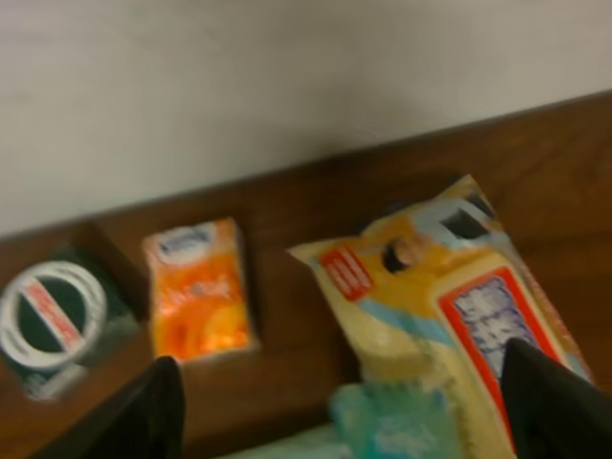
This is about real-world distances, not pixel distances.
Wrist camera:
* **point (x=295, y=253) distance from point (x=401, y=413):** 0.092 meters
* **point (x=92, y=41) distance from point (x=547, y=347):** 0.252 meters
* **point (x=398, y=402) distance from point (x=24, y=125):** 0.223 meters
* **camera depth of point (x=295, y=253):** 0.236 meters
